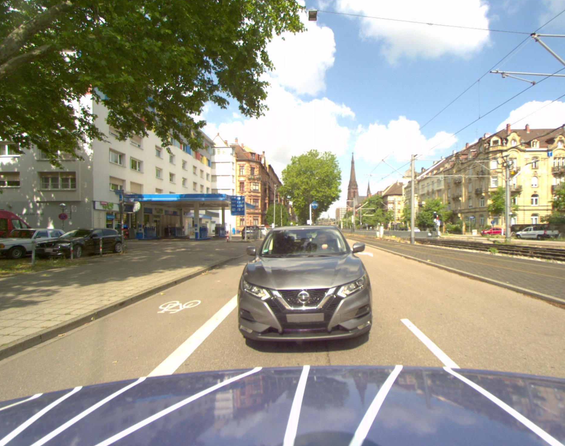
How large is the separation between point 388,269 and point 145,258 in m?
11.6

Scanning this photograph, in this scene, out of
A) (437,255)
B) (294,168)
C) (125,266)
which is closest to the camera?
(125,266)

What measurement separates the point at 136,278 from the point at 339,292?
8.21 meters

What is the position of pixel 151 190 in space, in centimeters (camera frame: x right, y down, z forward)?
(-1604, -400, 3596)

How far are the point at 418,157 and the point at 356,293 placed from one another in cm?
2319

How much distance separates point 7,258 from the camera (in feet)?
43.5

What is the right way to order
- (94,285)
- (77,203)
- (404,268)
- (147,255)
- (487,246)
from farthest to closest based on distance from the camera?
(77,203) → (487,246) → (147,255) → (404,268) → (94,285)

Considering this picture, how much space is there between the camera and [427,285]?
22.4 ft

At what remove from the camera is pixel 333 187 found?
2562 inches

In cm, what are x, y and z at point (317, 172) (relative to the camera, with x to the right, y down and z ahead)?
(816, -1117, 6070)

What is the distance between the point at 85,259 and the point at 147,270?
17.1 feet

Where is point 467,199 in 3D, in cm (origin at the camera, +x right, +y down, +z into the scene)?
(4192, -525, 5781)

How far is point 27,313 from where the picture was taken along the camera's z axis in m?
5.67

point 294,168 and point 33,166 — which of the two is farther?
point 294,168

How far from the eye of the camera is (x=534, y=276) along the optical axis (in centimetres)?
706

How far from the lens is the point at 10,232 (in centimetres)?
1475

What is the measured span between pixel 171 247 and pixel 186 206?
18712 mm

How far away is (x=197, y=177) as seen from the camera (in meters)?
50.4

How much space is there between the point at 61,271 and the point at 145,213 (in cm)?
2620

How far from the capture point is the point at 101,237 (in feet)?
49.2

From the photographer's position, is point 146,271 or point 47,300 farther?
point 146,271

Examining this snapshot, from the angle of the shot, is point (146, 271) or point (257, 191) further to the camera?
point (257, 191)

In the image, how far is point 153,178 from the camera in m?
36.4
